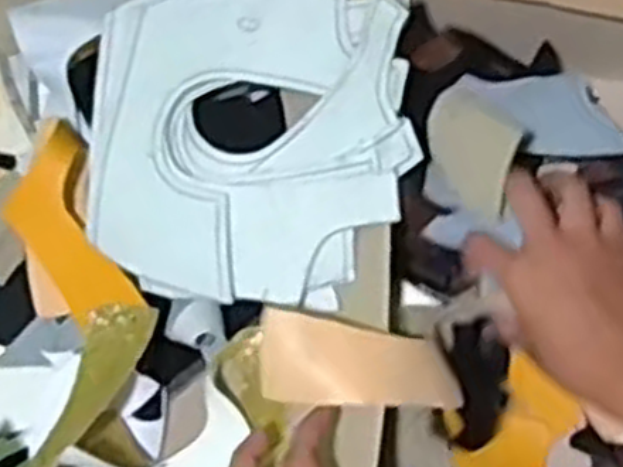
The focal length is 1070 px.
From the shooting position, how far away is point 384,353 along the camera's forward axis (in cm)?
55.0

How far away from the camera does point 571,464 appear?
61.6 cm

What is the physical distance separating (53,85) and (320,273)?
0.234 meters

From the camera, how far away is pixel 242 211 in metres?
0.613

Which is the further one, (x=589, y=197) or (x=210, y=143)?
(x=210, y=143)

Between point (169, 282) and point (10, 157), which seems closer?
point (169, 282)

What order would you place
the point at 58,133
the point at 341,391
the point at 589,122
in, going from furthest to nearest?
the point at 58,133, the point at 589,122, the point at 341,391

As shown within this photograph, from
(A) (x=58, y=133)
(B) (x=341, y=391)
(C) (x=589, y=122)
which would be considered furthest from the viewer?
(A) (x=58, y=133)

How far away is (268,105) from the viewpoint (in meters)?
0.664

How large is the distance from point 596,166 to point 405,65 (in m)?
0.129

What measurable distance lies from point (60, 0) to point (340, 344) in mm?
303

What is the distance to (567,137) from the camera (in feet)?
2.032

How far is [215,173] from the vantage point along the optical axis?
624mm

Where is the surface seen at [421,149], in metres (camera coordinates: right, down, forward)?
(0.058, -0.044, 0.563)

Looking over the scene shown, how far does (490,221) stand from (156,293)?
0.648 ft

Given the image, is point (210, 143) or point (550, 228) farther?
point (210, 143)

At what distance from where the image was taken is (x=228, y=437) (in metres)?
0.601

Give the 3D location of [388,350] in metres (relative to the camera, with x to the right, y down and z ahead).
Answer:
(0.040, 0.060, 0.550)

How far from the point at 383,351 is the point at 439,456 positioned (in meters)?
0.102

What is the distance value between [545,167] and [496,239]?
0.067m

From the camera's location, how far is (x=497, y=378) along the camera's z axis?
63.0 centimetres

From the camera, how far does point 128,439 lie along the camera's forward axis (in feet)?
2.152

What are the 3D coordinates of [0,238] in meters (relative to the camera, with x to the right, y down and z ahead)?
(-0.191, 0.004, 0.698)
